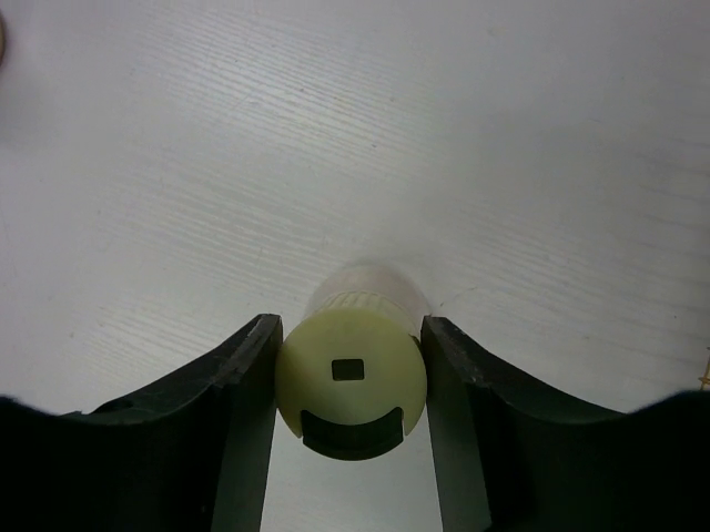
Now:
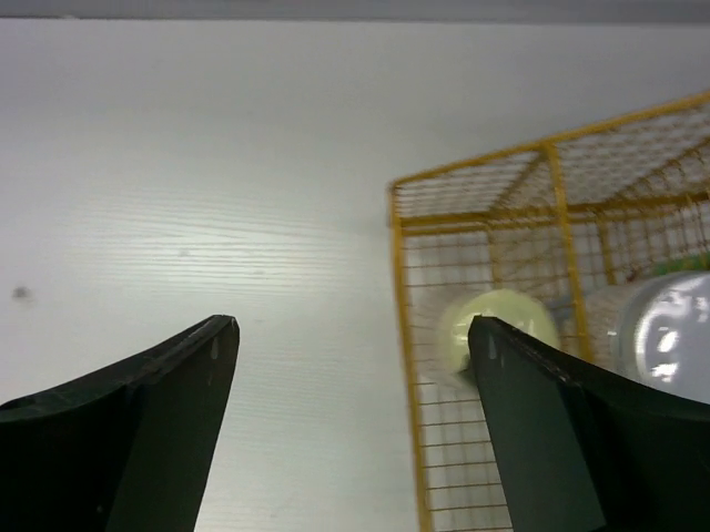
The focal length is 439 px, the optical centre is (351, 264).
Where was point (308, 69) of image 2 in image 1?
out of view
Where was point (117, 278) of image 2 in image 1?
out of view
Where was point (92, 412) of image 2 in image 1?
on the gripper
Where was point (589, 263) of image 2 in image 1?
out of view
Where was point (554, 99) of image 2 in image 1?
out of view
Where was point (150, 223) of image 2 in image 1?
out of view
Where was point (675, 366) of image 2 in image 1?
out of view
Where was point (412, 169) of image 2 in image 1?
out of view
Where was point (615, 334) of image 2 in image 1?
out of view
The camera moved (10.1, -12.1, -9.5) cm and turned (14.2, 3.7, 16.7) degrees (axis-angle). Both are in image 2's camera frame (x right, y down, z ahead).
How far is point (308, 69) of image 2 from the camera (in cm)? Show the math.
Match in image 1: out of view, so can't triangulate
Depth by eye ~ 37.7 cm
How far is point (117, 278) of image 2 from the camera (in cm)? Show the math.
Match in image 1: out of view, so can't triangulate
Depth by eye ~ 35.5 cm
